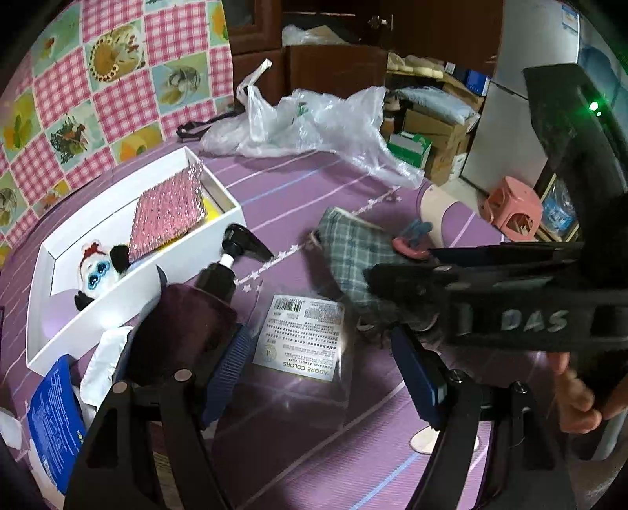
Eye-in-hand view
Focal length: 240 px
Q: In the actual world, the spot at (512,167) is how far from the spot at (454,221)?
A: 131.3 cm.
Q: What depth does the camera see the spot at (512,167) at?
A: 96.2 cm.
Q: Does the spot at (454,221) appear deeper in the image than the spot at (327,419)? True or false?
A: True.
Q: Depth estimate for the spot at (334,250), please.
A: 14.9 cm.
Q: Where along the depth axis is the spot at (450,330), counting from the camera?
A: 6.8 cm.
